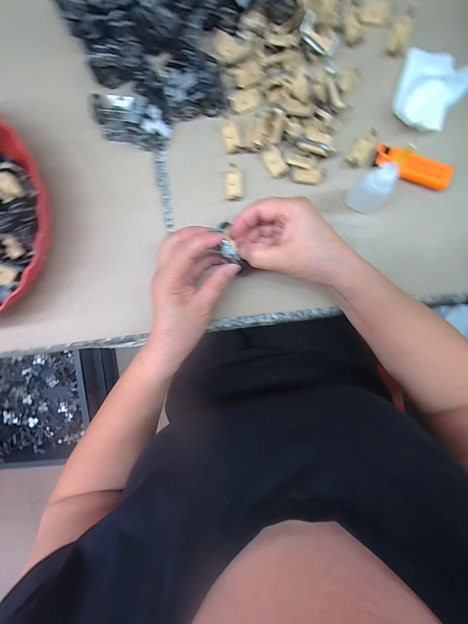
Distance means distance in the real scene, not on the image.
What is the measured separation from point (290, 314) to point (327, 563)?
21.3cm

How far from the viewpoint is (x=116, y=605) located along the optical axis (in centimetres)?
14.4

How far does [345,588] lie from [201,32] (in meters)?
0.455

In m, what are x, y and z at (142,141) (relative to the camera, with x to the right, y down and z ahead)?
(-0.099, -0.184, 0.298)

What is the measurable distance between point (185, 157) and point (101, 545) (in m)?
0.349

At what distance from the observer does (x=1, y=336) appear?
335 millimetres

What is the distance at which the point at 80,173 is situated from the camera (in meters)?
0.312

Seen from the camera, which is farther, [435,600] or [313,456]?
[313,456]

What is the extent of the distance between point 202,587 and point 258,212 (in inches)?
10.45

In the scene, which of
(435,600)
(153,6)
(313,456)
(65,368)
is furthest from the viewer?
(65,368)

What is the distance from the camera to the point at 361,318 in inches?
10.86

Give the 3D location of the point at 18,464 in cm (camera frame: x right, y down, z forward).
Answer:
(-77.6, 55.0, 99.4)

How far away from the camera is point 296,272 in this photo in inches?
9.77

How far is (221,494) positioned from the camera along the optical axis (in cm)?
18.0

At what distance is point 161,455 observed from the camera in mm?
224

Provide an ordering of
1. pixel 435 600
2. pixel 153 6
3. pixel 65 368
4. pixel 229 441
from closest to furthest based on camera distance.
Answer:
pixel 435 600 < pixel 229 441 < pixel 153 6 < pixel 65 368

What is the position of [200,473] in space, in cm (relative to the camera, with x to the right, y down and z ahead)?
(-2.4, 11.6, 19.8)

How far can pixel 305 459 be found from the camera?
19.1cm

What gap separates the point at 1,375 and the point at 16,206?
963mm

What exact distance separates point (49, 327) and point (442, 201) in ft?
1.520

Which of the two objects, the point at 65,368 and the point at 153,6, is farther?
the point at 65,368

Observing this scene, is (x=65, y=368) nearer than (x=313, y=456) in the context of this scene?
No

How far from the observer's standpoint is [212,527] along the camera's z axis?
0.539ft
